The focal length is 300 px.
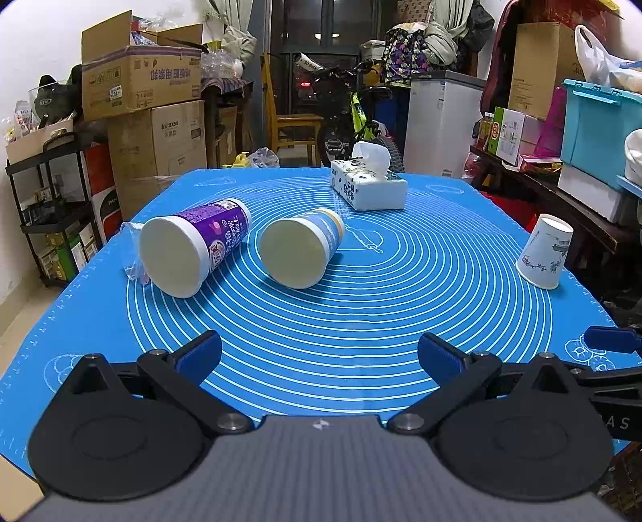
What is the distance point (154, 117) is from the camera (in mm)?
793

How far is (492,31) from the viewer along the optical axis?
4.092 ft

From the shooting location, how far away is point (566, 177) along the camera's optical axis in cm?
65.3

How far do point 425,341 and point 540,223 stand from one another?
27.9cm

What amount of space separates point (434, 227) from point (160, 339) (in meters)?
0.38

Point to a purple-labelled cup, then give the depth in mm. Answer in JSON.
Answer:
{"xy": [193, 247], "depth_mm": 231}

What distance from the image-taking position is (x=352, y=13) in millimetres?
2326

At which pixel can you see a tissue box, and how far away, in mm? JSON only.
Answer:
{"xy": [367, 187], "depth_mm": 429}

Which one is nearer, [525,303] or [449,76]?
[525,303]

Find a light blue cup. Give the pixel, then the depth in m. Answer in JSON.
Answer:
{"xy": [300, 248], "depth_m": 0.263}

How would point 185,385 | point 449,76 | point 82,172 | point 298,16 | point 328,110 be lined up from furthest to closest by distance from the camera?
point 298,16 → point 328,110 → point 449,76 → point 82,172 → point 185,385

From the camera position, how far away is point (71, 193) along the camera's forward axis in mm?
824

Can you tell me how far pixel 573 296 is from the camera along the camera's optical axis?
279 mm

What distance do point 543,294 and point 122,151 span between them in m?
1.21

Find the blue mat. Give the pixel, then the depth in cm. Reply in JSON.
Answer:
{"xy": [321, 305], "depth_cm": 26.5}

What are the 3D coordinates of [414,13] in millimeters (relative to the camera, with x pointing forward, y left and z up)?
(1730, -758, 2035)

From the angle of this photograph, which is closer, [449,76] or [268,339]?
[268,339]

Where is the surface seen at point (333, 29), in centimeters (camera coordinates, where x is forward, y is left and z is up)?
(242.8, -12.0, 241.4)

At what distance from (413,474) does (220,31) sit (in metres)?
2.23

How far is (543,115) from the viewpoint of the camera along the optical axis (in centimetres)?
74.6

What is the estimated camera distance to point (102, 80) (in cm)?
63.0
